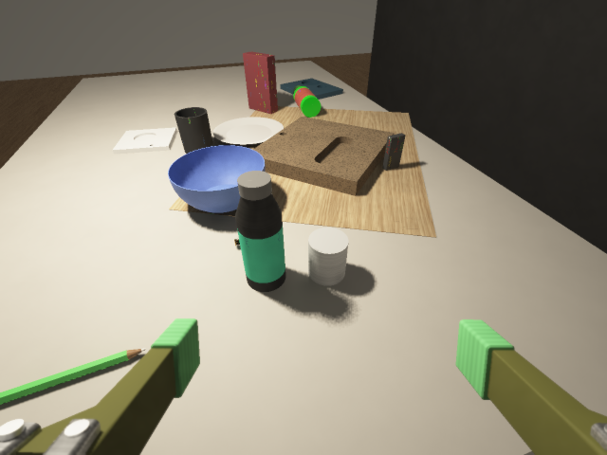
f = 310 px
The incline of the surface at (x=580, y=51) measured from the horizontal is 90 deg.
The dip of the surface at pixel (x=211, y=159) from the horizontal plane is 75 deg.
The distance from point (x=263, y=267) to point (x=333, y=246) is 7.5 centimeters.
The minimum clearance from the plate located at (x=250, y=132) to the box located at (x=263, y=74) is 5.2 centimeters.
